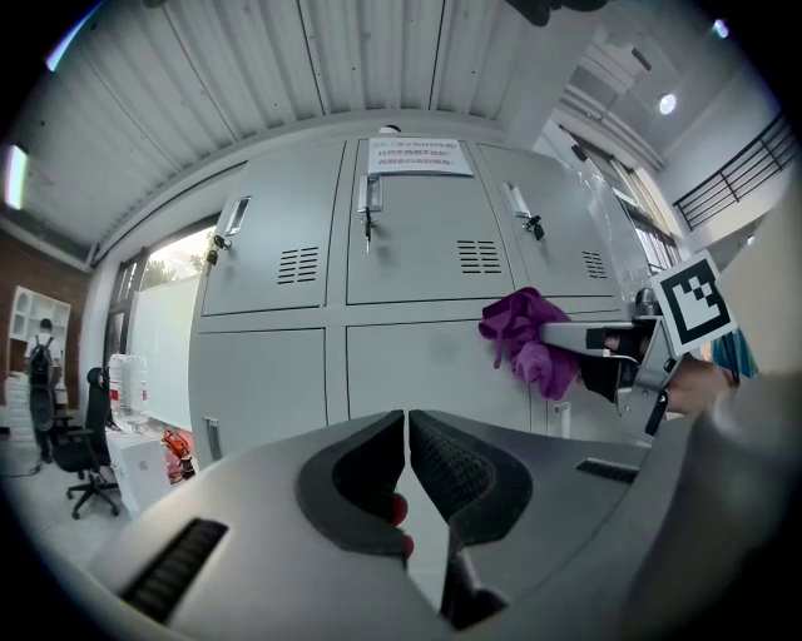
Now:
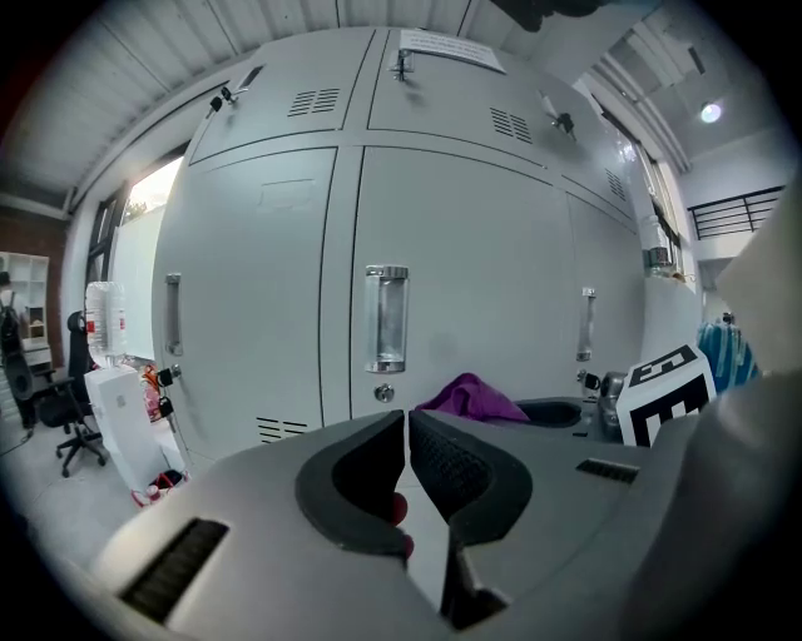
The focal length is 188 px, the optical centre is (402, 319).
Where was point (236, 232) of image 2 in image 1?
[258, 401]
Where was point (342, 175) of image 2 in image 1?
[333, 360]
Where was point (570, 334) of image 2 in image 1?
hidden
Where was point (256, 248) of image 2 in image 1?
[277, 418]
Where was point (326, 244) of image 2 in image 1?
[330, 421]
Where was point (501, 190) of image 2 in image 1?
[471, 347]
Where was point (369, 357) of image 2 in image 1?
hidden
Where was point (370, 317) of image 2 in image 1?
hidden
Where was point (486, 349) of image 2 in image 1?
hidden
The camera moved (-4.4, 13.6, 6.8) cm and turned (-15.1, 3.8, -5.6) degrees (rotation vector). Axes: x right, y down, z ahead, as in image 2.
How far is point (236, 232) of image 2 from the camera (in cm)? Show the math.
Same point in image 1: (258, 401)
Lens distortion: too large to triangulate
Estimated depth ~ 16.0 cm
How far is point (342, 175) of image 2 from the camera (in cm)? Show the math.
Same point in image 1: (333, 360)
Lens distortion: too large to triangulate
Estimated depth ~ 16.9 cm
